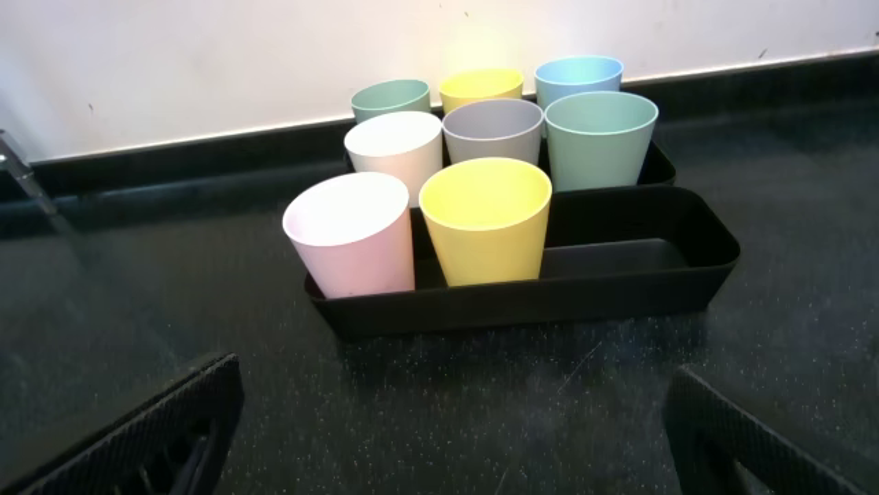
> I'm about to grab the green cup at pixel (602, 121). How wide is it?
[1] 15.2 cm [2] 3.3 cm [3] 32.9 cm [4] 7.1 cm
[4] 7.1 cm
> For a two-finger grasp, how wide is the pink cup at pixel (346, 217)?
[1] 5.0 cm [2] 7.1 cm
[2] 7.1 cm
> What's the z-distance of the pink cup at pixel (346, 217) from the camera?
[1] 31.2 cm [2] 328.0 cm [3] 68.4 cm [4] 149.8 cm
[1] 31.2 cm
